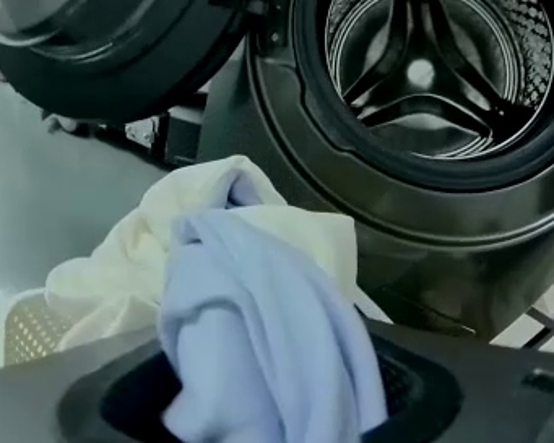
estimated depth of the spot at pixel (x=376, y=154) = 11.8 inches
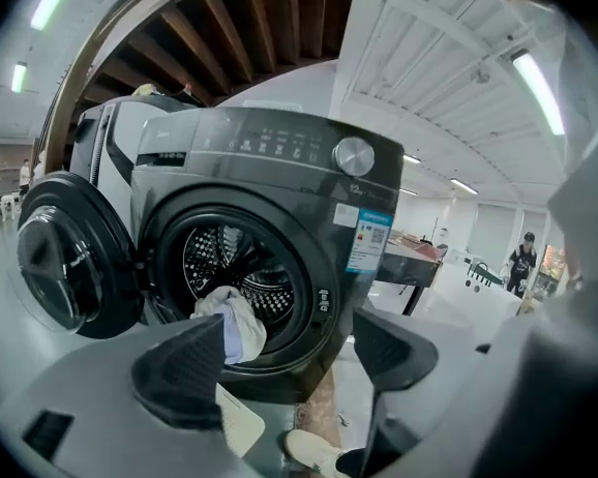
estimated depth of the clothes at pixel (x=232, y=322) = 12.9 inches
